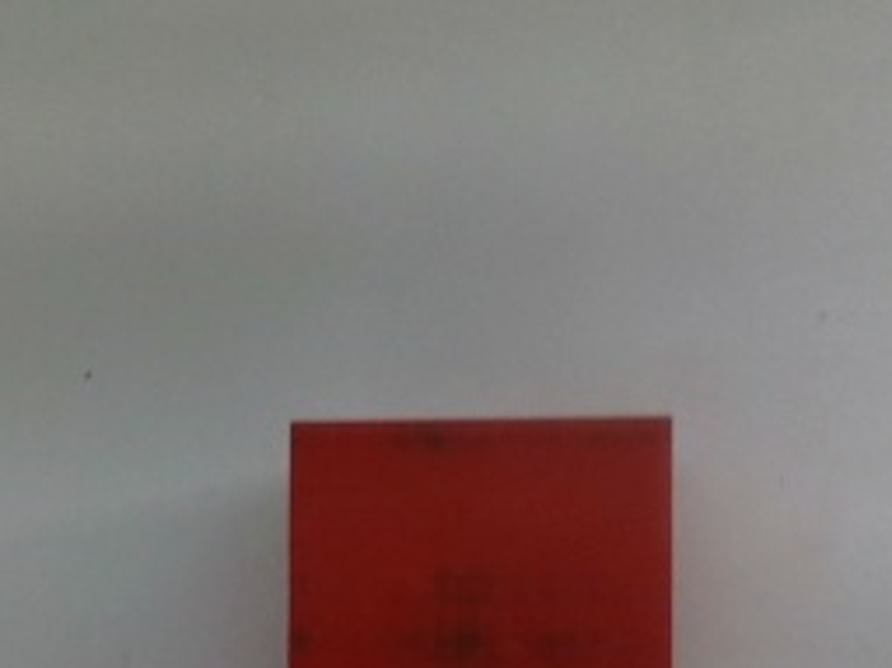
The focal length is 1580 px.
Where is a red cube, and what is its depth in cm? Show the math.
Position in the image: (484, 526)
Endpoints: (292, 613), (669, 613)
Size in pixels = 669 - 292 = 377 px
Actual size ~ 5.0 cm
Distance from the camera = focal length * actual size / size in pixels = 1580 * 5.0 / 377 = 21.0 cm
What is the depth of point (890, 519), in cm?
25.2
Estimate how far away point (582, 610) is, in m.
0.209
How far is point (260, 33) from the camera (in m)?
0.262
